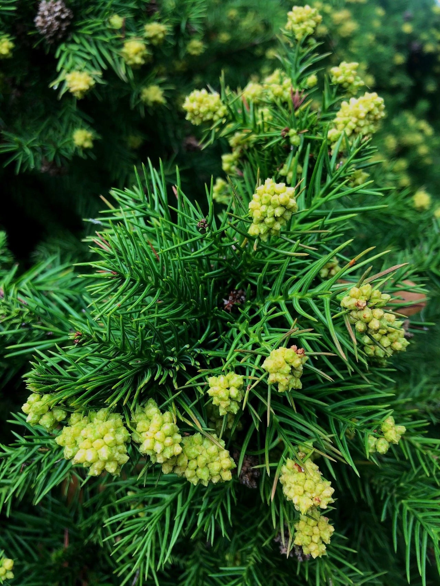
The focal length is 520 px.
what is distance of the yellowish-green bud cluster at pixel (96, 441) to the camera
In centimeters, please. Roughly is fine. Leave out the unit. 19
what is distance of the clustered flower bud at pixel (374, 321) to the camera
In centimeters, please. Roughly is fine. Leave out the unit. 18
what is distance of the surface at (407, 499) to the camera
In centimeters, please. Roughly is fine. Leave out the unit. 25
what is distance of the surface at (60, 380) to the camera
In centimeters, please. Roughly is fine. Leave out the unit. 21
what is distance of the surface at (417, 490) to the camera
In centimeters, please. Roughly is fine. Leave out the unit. 26
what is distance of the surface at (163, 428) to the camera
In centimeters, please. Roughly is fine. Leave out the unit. 19
